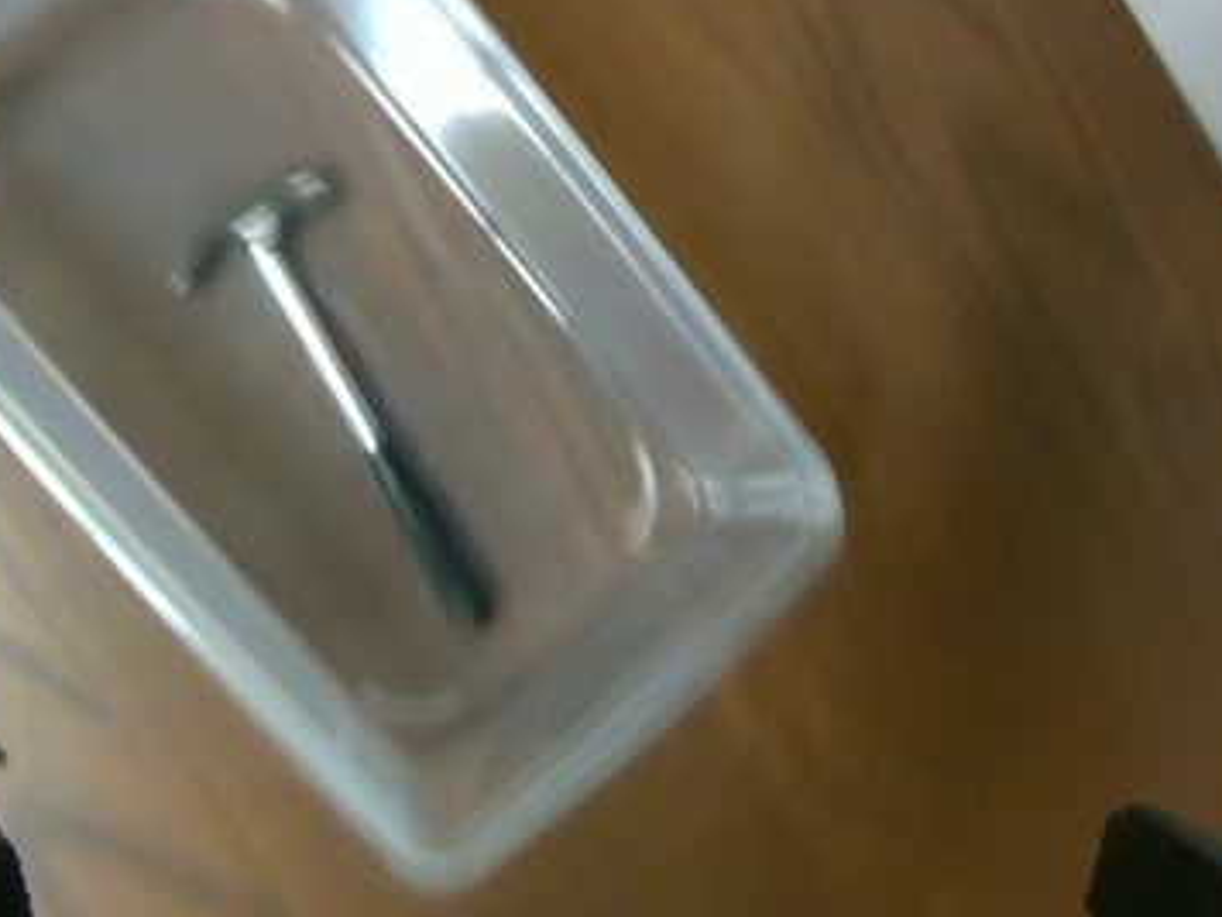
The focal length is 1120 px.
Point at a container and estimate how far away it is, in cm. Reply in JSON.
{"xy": [56, 53], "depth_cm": 40.3}
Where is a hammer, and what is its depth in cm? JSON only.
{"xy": [293, 200], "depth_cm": 42.2}
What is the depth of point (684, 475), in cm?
45.7
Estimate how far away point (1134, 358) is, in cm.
50.7
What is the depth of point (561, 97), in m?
0.446
